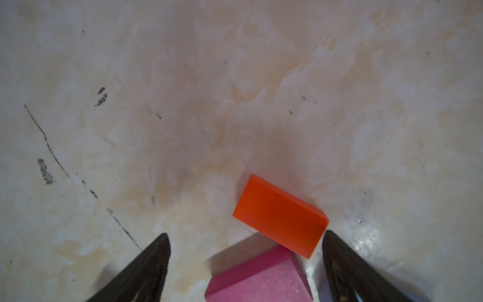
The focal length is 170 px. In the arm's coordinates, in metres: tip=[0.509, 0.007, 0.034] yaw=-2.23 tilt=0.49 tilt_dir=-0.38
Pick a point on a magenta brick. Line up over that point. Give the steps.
Magenta brick: pixel (258, 282)
Going straight down, the gripper lands at: (248, 227)
Offset right in the image ≈ 0.008 m
Offset up in the image ≈ -0.024 m
Image right, in the arm's axes = (cos(yaw), sin(yaw)) = (cos(-2.23), sin(-2.23)) = (-0.612, -0.790)
Image up, in the arm's axes = (-sin(yaw), cos(yaw)) = (0.790, -0.612)
Move = offset right × image right + offset up × image up = 0.008 × (-0.612, -0.790) + (-0.024) × (0.790, -0.612) = (-0.024, 0.008) m
Goal = tip + move = (0.509, 0.007) + (-0.024, 0.008) = (0.485, 0.015) m
Length of the move = √((-0.024)² + 0.008²) = 0.025 m
Lined up to begin with (within 0.02 m)? 0.025 ≥ 0.02, so no
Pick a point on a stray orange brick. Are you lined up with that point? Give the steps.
Stray orange brick: pixel (280, 216)
Going straight down, the gripper lands at: (248, 227)
Offset right in the image ≈ 0.020 m
Offset up in the image ≈ 0.013 m
Image right, in the arm's axes = (cos(yaw), sin(yaw)) = (cos(-2.23), sin(-2.23)) = (-0.612, -0.790)
Image up, in the arm's axes = (-sin(yaw), cos(yaw)) = (0.790, -0.612)
Move = offset right × image right + offset up × image up = 0.020 × (-0.612, -0.790) + 0.013 × (0.790, -0.612) = (-0.002, -0.024) m
Goal = tip + move = (0.509, 0.007) + (-0.002, -0.024) = (0.507, -0.017) m
Length of the move = √((-0.002)² + (-0.024)²) = 0.024 m
Lined up (within 0.02 m)? 0.024 ≥ 0.02, so no
